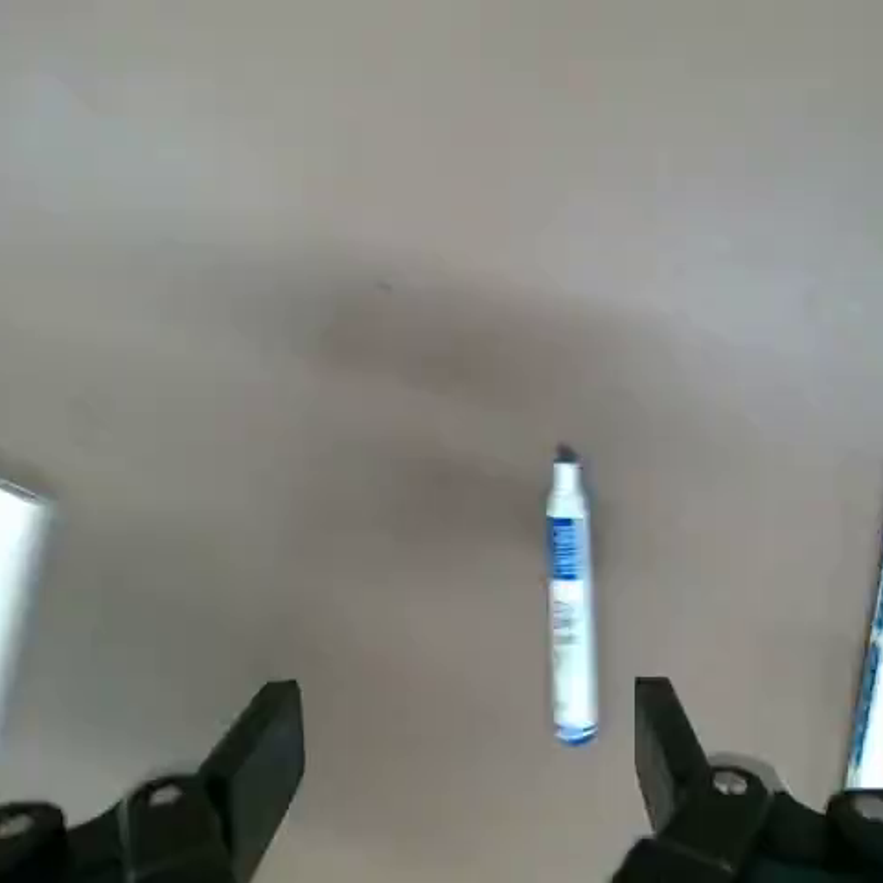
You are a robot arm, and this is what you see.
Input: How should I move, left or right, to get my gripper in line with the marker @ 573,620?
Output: Right.
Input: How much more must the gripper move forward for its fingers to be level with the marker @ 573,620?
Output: 6.1 in.
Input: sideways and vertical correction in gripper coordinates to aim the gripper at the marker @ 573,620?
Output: Right 1.4 in, then down 1.6 in.
